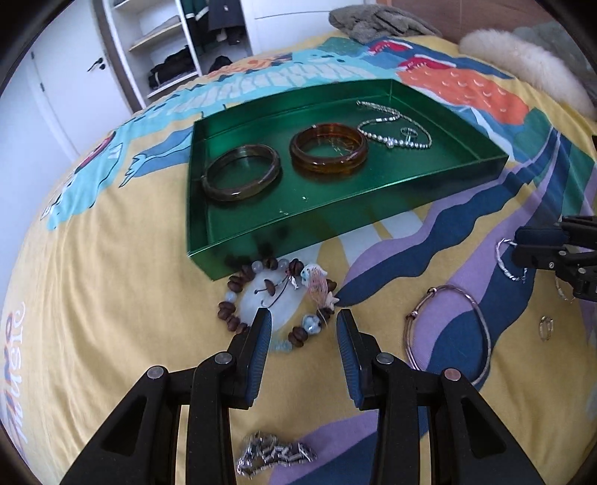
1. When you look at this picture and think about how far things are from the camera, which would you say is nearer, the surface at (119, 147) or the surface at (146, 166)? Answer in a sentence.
The nearer one is the surface at (146, 166).
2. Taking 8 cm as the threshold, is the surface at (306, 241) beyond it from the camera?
Yes.
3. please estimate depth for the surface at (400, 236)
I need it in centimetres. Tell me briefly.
Around 15.2 cm.
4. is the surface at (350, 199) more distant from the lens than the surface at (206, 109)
No.
